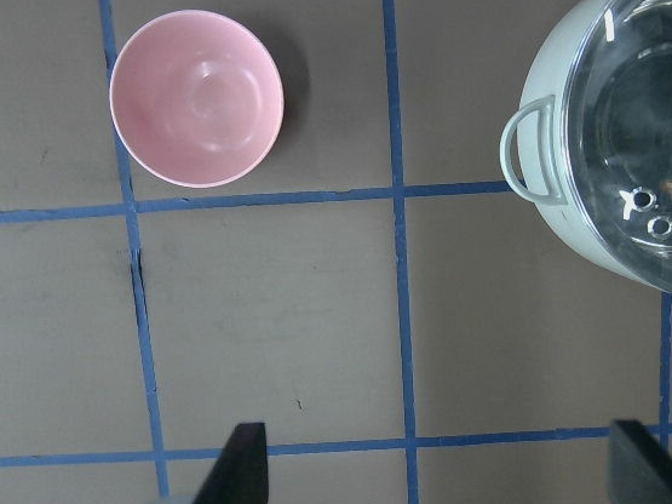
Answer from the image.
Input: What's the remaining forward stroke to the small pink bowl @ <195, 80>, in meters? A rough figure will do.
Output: 0.33m
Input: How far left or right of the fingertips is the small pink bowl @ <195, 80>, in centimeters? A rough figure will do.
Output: 18cm left
